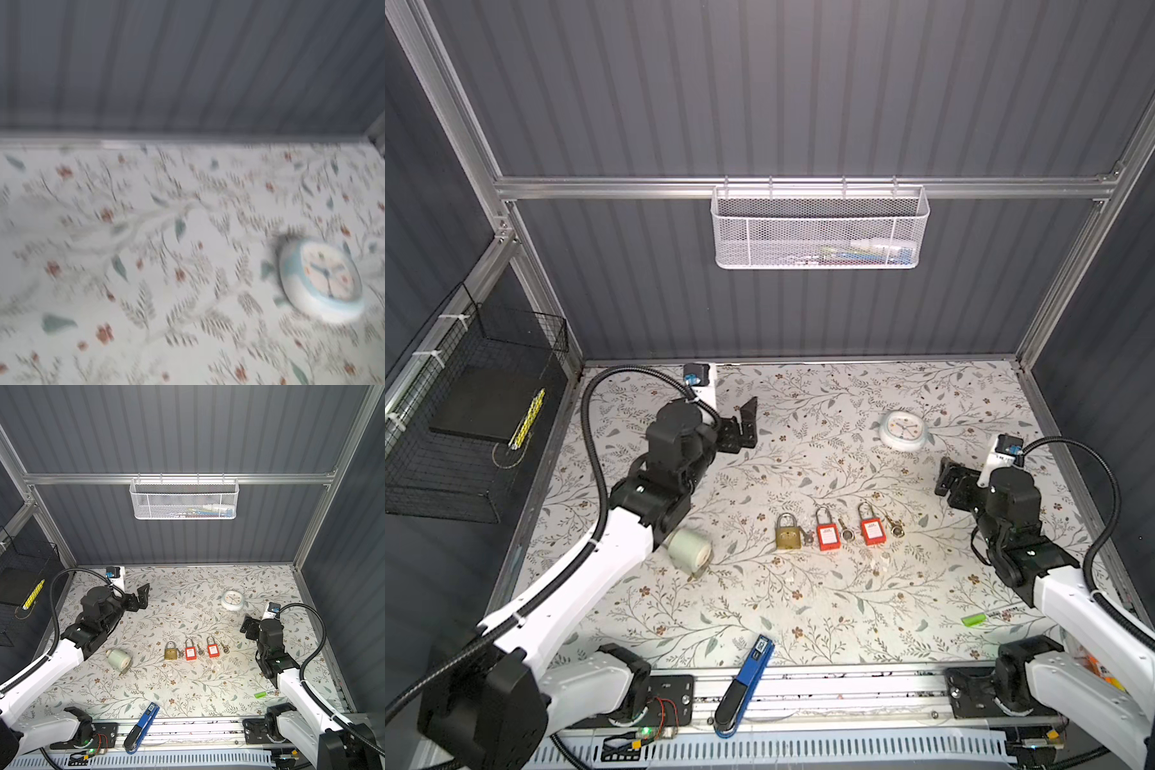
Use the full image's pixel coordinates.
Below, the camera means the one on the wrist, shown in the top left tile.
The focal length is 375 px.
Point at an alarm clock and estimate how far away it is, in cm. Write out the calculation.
Location: (320, 283)
Edge pixels: (316, 238), (325, 322)
Size in pixels = √((325 − 316)² + (322 − 238)²) = 84 px
True size ≈ 10.1 cm
Depth = focal length × true size ÷ size in pixels = 375 × 10.1 ÷ 84 = 45.1 cm
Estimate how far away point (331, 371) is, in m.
0.41
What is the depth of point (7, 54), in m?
0.42
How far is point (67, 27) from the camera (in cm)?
42.1
